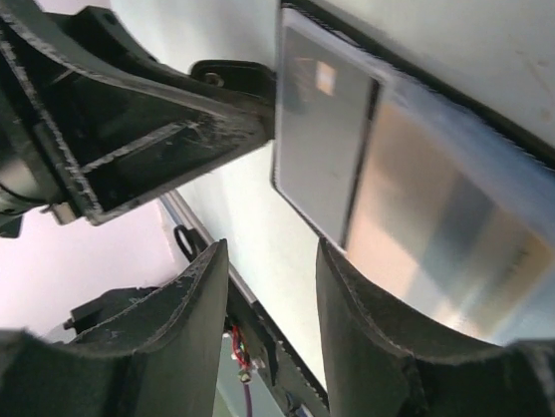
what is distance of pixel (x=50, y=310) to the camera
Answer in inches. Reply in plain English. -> Depth: 28.5 in.
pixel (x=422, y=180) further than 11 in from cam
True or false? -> False
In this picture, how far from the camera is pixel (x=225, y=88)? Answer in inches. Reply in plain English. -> Roughly 8.4 in.
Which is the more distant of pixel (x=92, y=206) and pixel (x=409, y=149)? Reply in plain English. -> pixel (x=92, y=206)
